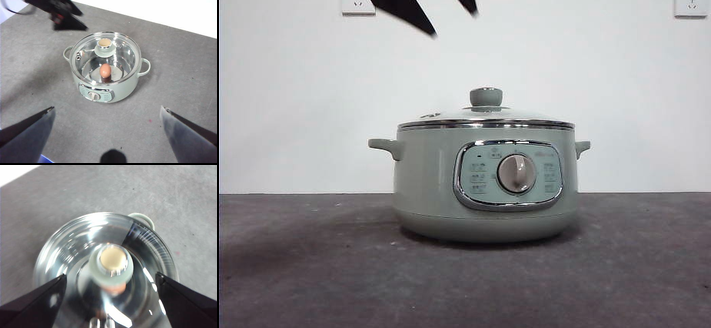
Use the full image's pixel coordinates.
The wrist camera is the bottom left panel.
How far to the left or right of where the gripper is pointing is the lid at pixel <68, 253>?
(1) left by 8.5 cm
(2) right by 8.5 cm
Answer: (1) left by 8.5 cm
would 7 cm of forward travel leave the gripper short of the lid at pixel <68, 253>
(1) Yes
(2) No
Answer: (1) Yes
